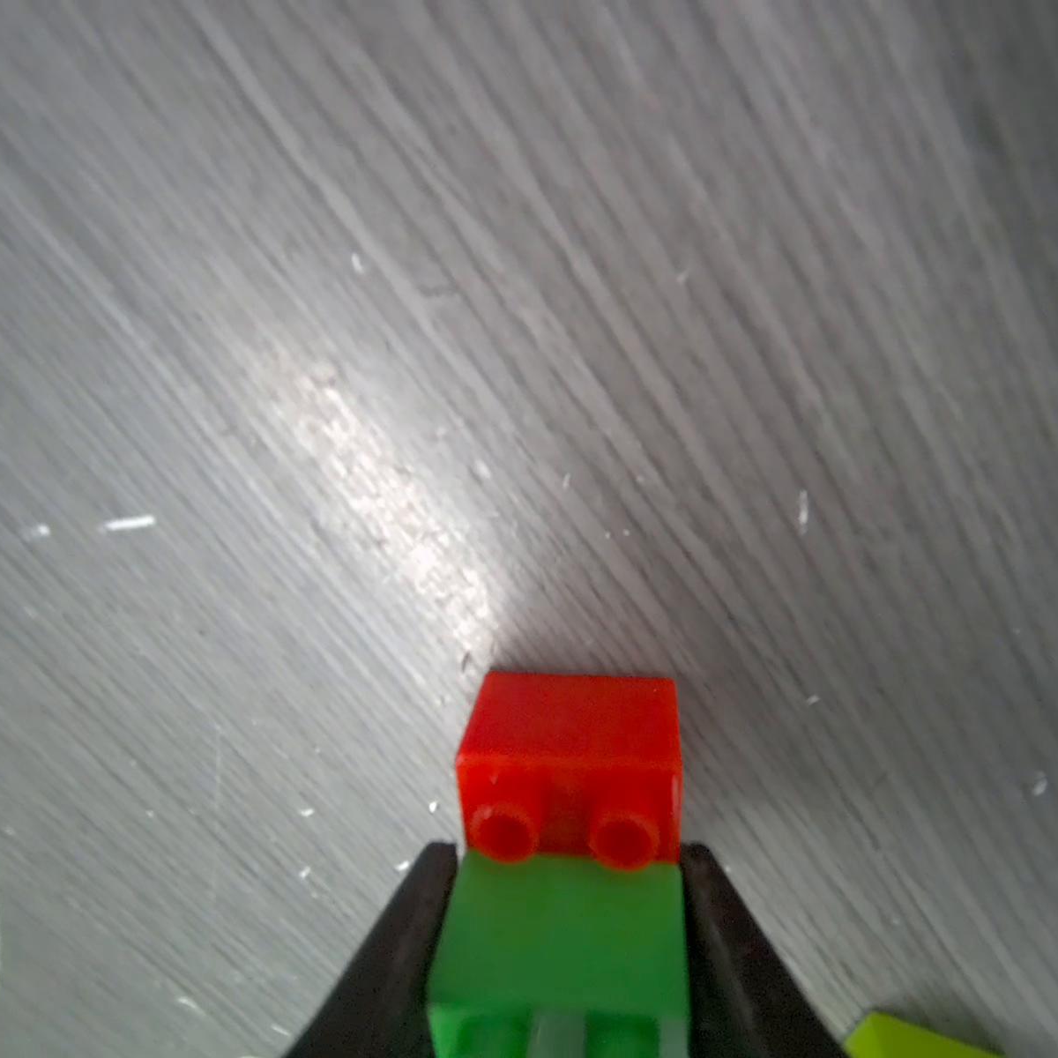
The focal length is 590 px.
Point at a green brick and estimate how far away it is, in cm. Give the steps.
Position in the image: (561, 953)
Edges: (435, 954), (685, 954)
Size in the image = 685 − 435 = 250 px
Physical size ≈ 3.1 cm
Depth = focal length × physical size ÷ size in the image = 590 × 3.1 ÷ 250 = 7.3 cm
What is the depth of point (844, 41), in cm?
6.6
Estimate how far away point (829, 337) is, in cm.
7.7
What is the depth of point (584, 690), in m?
0.094
